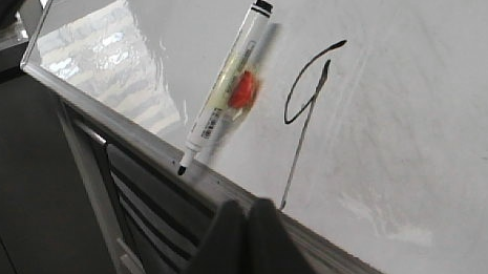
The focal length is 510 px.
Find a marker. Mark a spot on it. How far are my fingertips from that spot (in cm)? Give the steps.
Where the fingertips would meet: pixel (249, 236), depth ≈ 11.7 cm
Marker: pixel (255, 23), depth ≈ 35.5 cm
Forward = object depth - fingertip depth = 35.5 - 11.7 = 23.8 cm
Right of the fingertips ≈ 0.6 cm
Down from the fingertips ≈ -8.3 cm
Straight-line distance = √(forward² + right² + down²) = √(23.8² + 0.6² + (-8.3)²) = 25.2 cm
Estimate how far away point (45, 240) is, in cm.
122.9
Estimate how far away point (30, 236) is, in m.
1.212
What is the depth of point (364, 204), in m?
0.268
